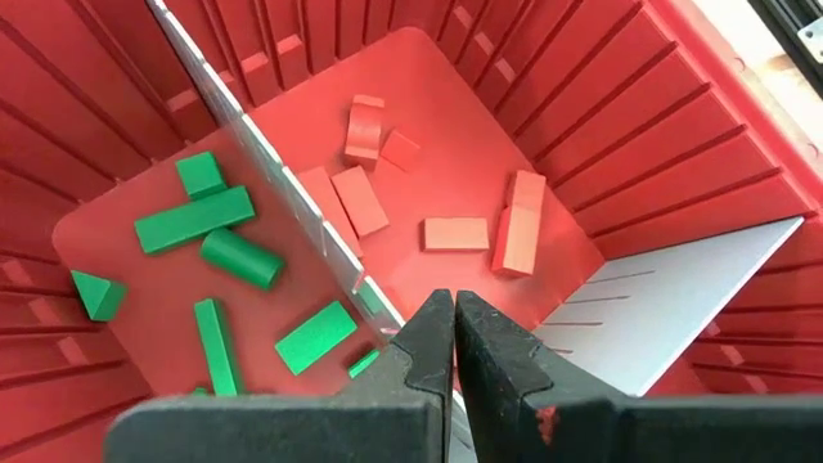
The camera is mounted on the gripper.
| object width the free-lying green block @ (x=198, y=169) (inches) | 1.2 |
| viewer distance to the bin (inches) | 12.7 |
